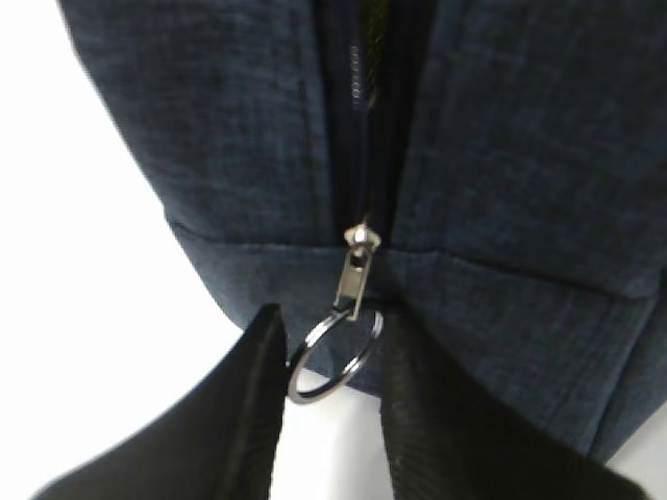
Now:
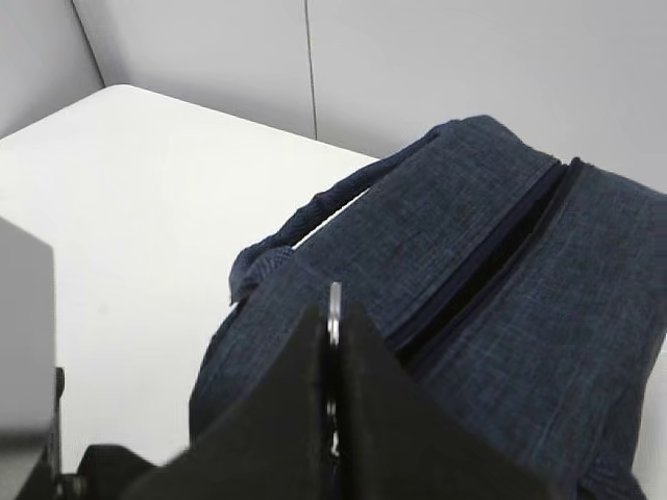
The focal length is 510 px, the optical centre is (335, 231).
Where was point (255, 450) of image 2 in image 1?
on the gripper
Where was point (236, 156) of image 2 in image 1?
out of view
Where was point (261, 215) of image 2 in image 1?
out of view
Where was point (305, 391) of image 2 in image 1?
on the gripper
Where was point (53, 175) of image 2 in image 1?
out of view
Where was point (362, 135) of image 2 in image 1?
out of view
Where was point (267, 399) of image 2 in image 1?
on the gripper
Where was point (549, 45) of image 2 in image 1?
out of view
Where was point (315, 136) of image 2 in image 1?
out of view
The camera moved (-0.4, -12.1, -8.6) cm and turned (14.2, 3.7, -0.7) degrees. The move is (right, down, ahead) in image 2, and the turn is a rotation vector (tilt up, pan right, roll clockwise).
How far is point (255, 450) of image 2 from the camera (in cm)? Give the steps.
In image 1: it moves with the camera, so can't triangulate
Depth ≈ 6.6 cm
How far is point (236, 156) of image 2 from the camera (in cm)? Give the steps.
In image 1: out of view, so can't triangulate
Depth ≈ 63.1 cm
